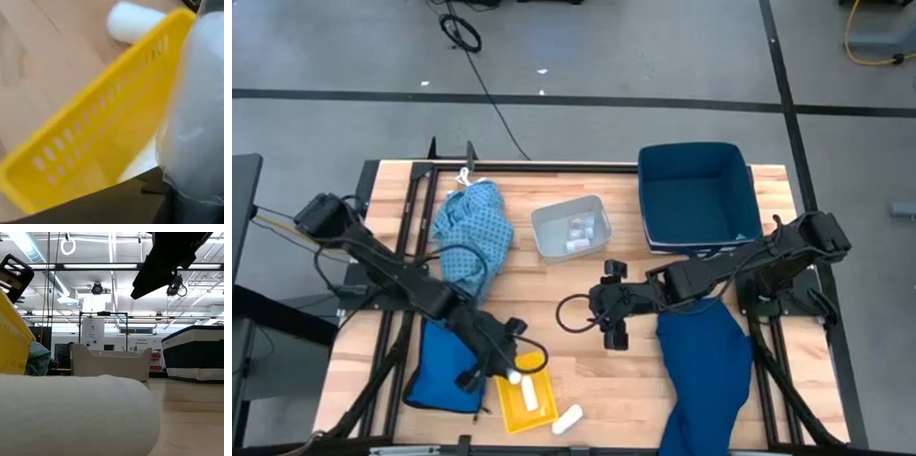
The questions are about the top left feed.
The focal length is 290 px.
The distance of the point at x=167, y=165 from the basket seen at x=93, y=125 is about 0.10 meters.
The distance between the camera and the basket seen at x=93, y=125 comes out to 0.18 meters.
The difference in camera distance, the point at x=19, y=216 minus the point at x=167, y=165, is 0.10 meters.
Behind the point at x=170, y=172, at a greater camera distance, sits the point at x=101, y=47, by 0.16 meters.
